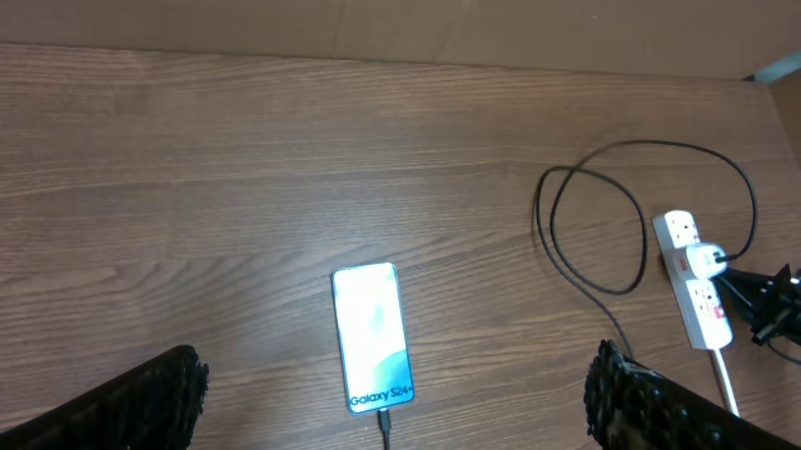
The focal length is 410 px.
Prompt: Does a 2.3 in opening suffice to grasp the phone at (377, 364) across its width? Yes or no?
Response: no

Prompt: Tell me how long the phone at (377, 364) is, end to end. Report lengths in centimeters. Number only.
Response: 15.9

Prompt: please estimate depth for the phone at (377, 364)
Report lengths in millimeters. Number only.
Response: 459

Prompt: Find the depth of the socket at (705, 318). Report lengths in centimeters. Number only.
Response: 59.7

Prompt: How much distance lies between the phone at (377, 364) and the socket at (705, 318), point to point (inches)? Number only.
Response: 19.6

